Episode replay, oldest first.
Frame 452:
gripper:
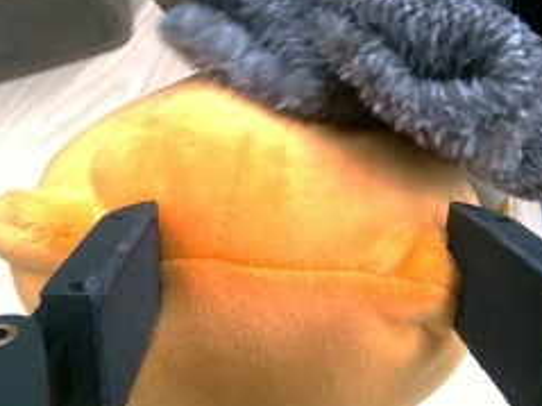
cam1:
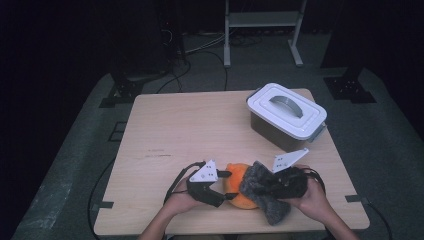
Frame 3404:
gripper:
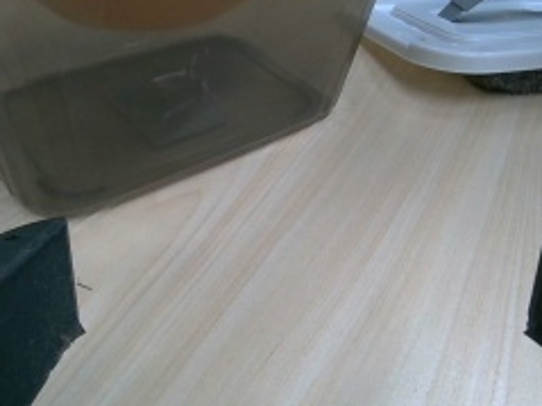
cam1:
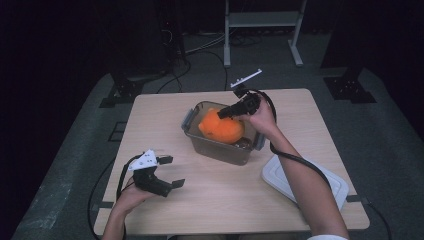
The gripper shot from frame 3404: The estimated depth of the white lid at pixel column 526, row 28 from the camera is 35.3 cm.
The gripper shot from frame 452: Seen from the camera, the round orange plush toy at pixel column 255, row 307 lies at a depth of 9.0 cm.
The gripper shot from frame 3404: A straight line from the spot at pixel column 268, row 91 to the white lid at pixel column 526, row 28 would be 22.3 cm long.
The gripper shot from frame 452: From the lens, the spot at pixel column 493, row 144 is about 10.6 cm away.
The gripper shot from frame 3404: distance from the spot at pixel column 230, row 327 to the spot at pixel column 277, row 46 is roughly 12.8 cm
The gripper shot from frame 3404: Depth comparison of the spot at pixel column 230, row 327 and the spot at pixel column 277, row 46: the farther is the spot at pixel column 277, row 46.
